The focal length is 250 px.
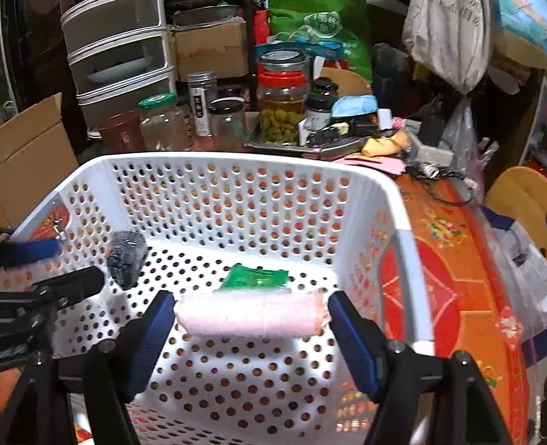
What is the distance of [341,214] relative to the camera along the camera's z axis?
8.67 inches

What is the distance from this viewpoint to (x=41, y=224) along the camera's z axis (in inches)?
6.45

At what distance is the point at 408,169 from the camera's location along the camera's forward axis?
0.421 m

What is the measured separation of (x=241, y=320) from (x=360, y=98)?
486mm

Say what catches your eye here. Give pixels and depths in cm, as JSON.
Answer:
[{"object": "white perforated basket", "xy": [237, 160], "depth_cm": 20.9}, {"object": "green packet", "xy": [256, 278], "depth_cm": 24.4}, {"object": "rolled pink cloth", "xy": [249, 314], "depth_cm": 10.9}]

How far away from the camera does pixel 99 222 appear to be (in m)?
0.244

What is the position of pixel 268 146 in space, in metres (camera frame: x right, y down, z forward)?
(-0.008, -0.140, 0.453)

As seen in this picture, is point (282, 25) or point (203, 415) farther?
point (282, 25)

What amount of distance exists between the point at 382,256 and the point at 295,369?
0.377ft

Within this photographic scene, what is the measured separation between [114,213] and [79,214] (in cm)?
5.1

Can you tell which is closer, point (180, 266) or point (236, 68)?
point (180, 266)

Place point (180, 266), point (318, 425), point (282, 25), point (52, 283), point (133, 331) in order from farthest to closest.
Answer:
point (282, 25)
point (180, 266)
point (318, 425)
point (52, 283)
point (133, 331)

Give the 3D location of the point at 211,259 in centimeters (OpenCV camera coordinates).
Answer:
(-6.7, 4.0, 27.0)

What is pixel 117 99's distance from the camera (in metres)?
0.396

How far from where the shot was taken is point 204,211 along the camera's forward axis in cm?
25.1

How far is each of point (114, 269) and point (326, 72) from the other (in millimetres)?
867

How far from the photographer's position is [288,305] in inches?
4.38

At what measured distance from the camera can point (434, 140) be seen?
1.456 feet
